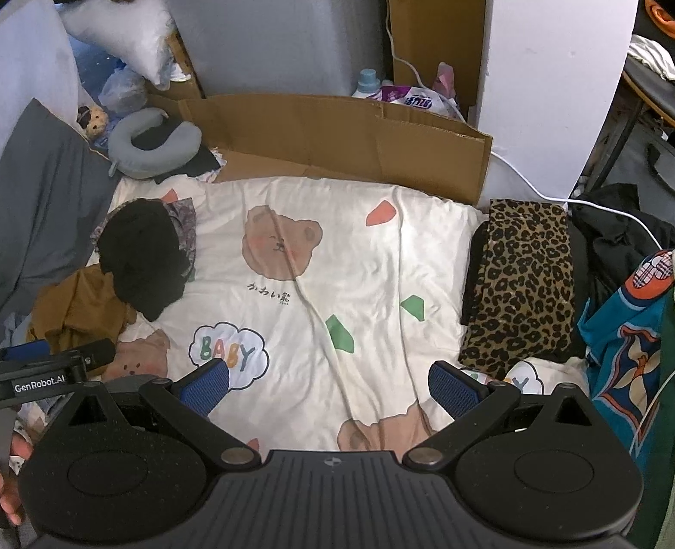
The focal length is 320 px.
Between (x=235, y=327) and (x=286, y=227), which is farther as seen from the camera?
(x=286, y=227)

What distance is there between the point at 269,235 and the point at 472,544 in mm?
721

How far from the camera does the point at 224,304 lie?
0.64m

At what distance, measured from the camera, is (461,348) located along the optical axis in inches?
20.67

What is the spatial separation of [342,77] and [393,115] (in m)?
0.17

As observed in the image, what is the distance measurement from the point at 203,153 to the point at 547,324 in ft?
3.25

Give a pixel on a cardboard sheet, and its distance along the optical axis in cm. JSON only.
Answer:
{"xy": [338, 137], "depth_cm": 72.1}

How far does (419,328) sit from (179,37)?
3.208ft

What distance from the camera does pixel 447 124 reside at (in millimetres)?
556

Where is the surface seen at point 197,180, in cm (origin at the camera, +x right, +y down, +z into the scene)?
(-39.7, -27.3, 82.6)

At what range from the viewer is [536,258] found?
508 mm

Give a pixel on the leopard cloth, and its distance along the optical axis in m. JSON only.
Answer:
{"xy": [523, 284], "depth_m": 0.495}

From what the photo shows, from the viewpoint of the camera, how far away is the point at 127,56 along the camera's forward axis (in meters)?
0.60

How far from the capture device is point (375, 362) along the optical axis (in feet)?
1.77

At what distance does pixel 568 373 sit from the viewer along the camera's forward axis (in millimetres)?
452

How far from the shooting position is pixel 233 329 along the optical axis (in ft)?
2.01

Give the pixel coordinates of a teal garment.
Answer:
[626,353]

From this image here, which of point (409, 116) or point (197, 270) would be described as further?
point (197, 270)

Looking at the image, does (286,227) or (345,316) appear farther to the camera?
(286,227)

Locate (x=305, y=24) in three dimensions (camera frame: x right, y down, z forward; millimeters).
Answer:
(-66, -543, 536)
